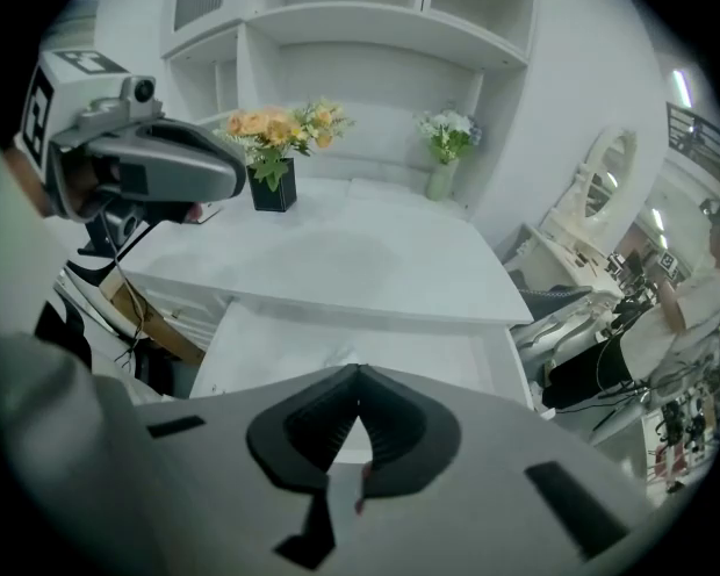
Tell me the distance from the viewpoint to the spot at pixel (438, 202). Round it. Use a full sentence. Seen from the camera, the spot at pixel (438, 202) lies at a depth of 56 cm.
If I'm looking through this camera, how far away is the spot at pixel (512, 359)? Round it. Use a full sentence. The photo places the spot at pixel (512, 359) at a depth of 29 cm.
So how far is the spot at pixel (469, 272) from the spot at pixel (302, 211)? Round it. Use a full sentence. A string stretched from the spot at pixel (469, 272) to the spot at pixel (302, 211) would measure 43 cm.
